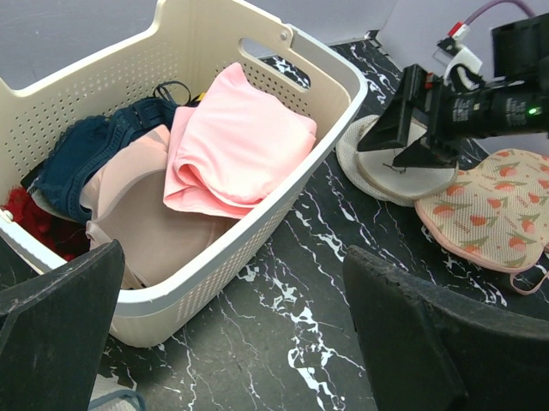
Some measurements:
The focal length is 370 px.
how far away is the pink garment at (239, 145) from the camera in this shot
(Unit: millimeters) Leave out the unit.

395

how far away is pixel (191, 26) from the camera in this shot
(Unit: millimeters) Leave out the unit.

472

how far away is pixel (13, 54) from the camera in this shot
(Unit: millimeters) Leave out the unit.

488

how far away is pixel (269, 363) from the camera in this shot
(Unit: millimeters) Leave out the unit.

410

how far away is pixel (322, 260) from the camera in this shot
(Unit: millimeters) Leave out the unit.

502

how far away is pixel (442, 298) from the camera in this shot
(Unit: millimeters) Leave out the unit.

94

